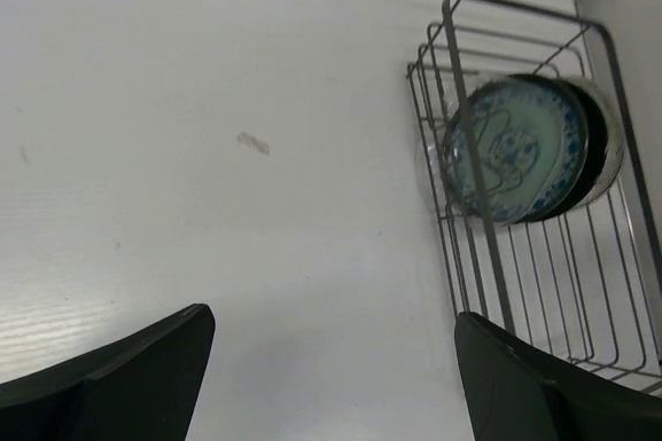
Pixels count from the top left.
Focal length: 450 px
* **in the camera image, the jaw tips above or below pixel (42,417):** Above
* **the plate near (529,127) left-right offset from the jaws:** Right 7 inches
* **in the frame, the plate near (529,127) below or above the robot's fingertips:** Above
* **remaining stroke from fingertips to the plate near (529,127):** 12 inches
